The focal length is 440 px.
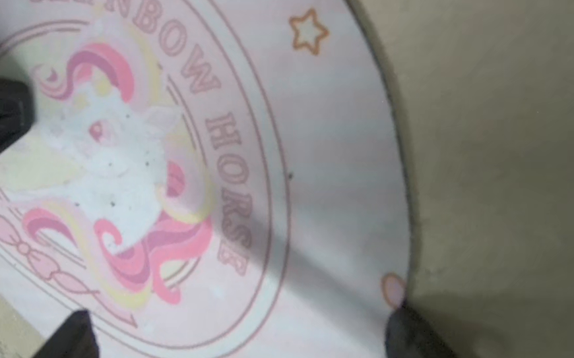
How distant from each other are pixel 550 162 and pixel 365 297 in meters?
0.04

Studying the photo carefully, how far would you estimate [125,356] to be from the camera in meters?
0.16

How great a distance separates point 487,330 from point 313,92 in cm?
5.1

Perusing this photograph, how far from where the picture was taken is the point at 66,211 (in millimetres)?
140

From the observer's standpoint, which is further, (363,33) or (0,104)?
(0,104)

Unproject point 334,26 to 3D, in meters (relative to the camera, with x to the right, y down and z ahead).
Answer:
(0.009, -0.026, 0.079)

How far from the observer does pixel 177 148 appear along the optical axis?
108 mm

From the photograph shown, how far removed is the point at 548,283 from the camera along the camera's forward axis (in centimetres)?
8.3

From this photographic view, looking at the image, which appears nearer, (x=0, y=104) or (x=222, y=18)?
(x=222, y=18)

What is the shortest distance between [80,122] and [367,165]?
0.266 ft

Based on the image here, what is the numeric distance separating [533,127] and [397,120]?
21 mm

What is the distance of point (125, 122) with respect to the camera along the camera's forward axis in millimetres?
112

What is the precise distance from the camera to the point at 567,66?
68mm

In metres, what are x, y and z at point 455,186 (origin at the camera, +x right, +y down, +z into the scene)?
(0.029, 0.000, 0.083)

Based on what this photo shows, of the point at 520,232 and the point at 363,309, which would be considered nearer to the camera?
the point at 520,232

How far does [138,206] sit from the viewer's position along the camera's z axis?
0.12 m

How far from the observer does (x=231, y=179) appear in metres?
0.10

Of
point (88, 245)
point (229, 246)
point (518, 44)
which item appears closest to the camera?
point (518, 44)

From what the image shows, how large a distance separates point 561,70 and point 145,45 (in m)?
0.08

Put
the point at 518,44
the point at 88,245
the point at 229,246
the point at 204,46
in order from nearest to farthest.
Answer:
the point at 518,44, the point at 204,46, the point at 229,246, the point at 88,245

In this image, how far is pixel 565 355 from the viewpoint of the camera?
0.286 feet

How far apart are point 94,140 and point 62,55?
0.02m

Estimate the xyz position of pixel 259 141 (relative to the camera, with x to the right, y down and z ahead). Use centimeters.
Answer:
(-0.6, -0.8, 9.7)
